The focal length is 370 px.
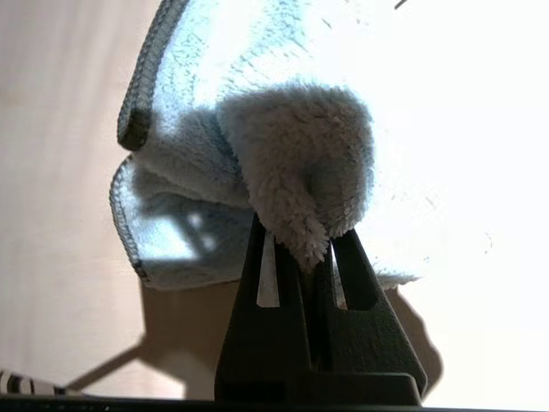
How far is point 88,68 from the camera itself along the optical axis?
0.564 ft

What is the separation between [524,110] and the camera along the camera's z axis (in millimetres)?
165

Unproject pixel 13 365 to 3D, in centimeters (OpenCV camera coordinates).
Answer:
(-13.7, 8.4, 19.0)

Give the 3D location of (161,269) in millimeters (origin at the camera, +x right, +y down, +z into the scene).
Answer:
(-46, 26, 151)

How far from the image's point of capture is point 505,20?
0.532 ft

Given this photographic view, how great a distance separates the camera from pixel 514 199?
0.170 meters

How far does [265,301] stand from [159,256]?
73 millimetres

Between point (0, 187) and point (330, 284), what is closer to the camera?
point (330, 284)

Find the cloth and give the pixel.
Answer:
(293, 149)

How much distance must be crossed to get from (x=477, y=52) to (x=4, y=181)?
22.8 cm

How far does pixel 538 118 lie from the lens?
165mm

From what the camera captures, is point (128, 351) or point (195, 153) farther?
point (128, 351)

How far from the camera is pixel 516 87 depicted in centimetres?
16.3

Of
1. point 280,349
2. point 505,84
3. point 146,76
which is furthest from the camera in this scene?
point 505,84

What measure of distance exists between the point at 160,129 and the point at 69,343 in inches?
5.32

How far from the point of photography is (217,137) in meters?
0.124

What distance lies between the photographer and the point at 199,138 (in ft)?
0.409

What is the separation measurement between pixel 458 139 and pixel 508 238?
2.04 inches
